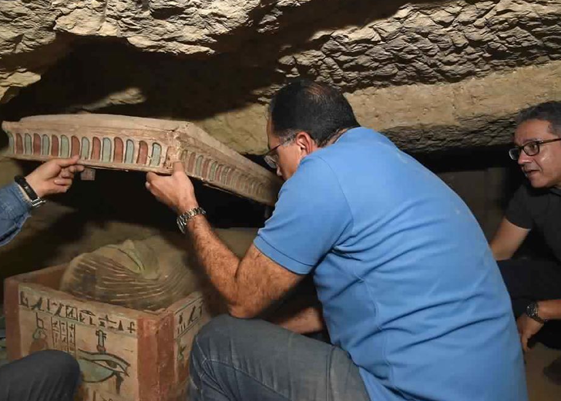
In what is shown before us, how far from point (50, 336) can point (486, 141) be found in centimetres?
239

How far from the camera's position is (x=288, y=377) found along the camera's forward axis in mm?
1141

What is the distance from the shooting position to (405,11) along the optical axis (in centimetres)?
156

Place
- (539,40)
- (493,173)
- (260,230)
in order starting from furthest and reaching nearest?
(493,173)
(539,40)
(260,230)

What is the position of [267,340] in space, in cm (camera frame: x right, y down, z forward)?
(-4, 39, 124)

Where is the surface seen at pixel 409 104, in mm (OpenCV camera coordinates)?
(637, -469, 2154)

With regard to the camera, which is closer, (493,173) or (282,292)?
(282,292)

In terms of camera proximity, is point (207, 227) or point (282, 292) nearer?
point (282, 292)

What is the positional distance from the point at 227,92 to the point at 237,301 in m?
1.30

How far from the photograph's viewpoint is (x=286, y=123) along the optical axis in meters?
1.37

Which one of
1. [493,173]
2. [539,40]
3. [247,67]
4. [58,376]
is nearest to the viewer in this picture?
[58,376]

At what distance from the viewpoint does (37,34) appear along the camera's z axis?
1.57 metres

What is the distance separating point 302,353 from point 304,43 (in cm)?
120

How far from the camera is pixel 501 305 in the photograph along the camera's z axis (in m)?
1.10

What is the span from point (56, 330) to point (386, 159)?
154 cm

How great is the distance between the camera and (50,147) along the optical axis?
1.79 metres

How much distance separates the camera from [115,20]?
1.50 meters

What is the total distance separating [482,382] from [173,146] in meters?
1.18

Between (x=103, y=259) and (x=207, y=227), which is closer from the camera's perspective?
(x=207, y=227)

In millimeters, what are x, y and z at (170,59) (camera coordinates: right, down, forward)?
(-495, -637, 2055)

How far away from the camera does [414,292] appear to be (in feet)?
3.39

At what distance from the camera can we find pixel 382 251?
3.47ft

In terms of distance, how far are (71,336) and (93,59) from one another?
124 centimetres
